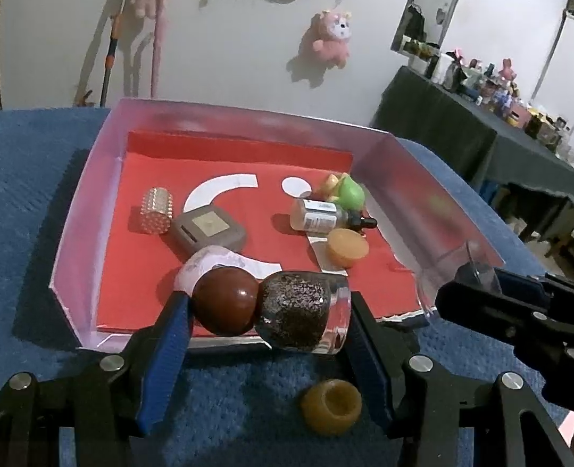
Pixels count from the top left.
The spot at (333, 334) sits 11.0 centimetres from the camera.
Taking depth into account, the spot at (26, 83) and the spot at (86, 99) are 31.2 centimetres apart.
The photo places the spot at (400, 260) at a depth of 31.3 centimetres.
